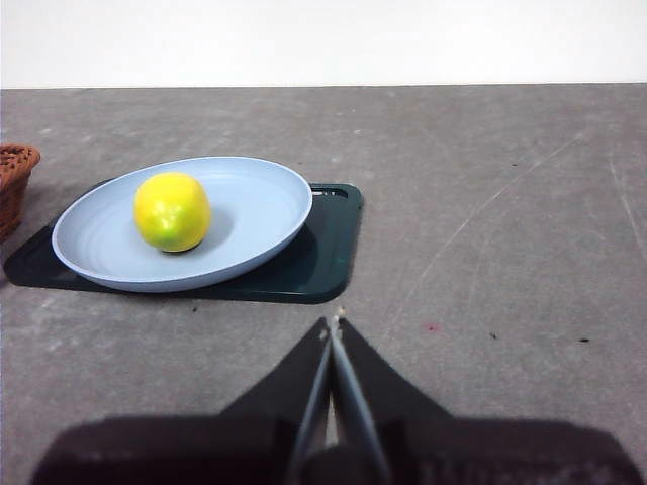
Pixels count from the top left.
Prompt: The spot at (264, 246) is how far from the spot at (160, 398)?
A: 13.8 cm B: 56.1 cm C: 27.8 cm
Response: A

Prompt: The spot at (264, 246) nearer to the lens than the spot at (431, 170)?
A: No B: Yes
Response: B

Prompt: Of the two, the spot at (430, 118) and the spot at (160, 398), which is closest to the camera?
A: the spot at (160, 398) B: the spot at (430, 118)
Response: A

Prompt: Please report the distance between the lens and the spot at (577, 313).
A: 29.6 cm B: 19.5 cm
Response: A

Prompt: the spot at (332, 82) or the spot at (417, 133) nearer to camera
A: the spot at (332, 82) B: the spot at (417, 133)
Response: B

